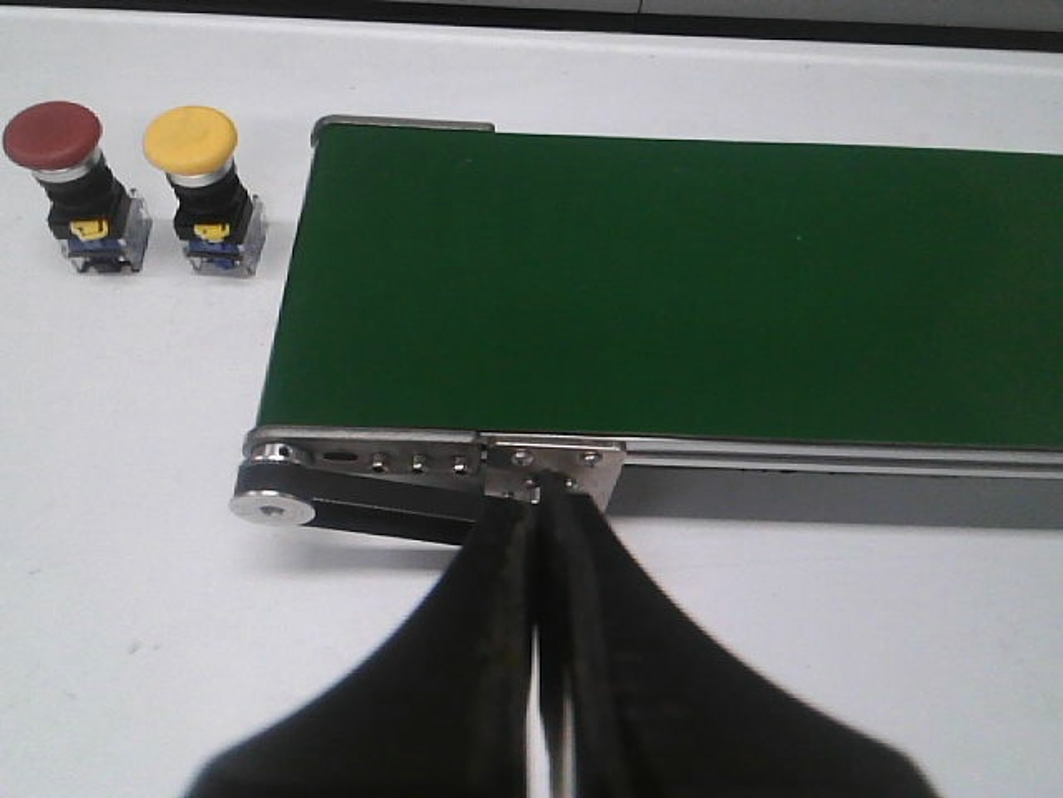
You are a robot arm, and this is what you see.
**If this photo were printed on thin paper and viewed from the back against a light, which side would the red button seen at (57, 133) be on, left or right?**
Right

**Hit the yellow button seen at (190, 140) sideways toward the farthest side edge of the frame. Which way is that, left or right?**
Right

